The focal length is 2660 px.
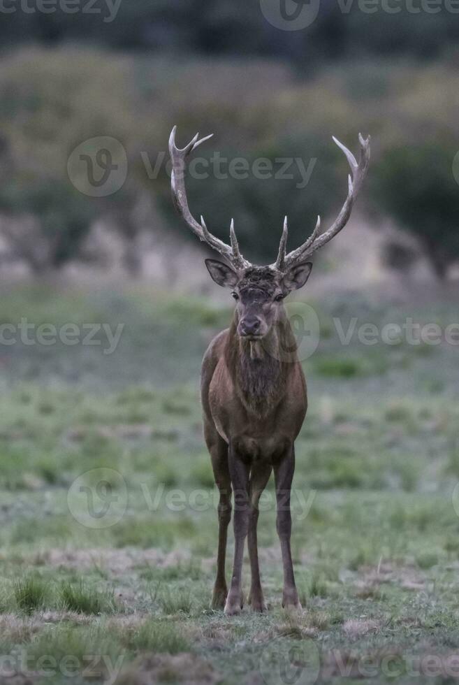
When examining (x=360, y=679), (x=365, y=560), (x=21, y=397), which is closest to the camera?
(x=360, y=679)

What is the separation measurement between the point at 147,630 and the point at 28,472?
688 inches

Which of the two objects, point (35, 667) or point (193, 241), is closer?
point (35, 667)

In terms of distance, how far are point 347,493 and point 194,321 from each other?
2800 centimetres

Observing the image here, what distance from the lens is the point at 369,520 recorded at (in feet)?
93.2

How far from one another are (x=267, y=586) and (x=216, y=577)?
2.02m

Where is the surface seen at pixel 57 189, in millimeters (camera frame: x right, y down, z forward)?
(-4796, -4260, 74125)

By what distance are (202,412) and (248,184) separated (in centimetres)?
5301

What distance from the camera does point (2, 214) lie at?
2970 inches

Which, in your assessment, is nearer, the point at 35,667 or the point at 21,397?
the point at 35,667

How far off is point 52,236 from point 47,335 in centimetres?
1521

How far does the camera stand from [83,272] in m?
71.5

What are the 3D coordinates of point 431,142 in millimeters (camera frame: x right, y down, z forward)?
(5748, -5679, 75625)

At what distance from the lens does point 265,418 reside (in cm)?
1870

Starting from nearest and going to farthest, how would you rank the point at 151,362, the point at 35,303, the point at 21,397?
the point at 21,397
the point at 151,362
the point at 35,303

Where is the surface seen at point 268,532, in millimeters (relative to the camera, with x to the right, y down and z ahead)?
(400, 1944, 27125)

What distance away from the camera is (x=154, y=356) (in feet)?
184

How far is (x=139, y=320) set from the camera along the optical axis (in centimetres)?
6087

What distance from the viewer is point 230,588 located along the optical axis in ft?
61.4

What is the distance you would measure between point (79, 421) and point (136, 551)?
16.3 m

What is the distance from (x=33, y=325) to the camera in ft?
198

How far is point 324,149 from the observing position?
7787cm

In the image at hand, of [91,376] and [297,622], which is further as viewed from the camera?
[91,376]
